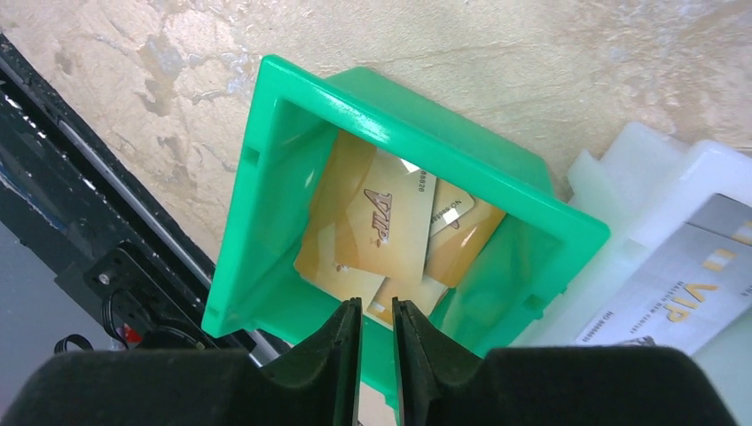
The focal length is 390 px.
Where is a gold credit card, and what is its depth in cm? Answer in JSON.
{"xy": [382, 186], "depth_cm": 20.5}
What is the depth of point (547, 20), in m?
0.16
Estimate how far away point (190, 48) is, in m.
0.21
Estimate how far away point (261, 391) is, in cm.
3.8
